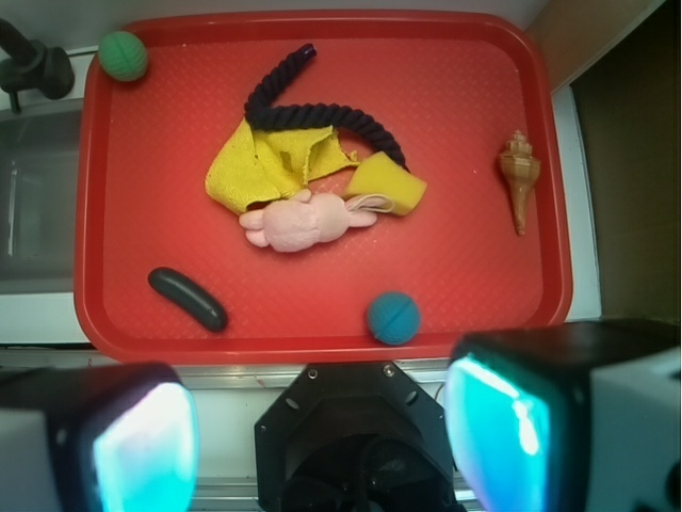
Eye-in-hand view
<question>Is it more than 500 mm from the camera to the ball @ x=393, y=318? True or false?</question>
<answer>false</answer>
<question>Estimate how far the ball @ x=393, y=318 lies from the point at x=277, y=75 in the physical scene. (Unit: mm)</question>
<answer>roughly 223 mm</answer>
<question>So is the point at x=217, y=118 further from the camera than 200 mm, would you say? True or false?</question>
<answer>true</answer>
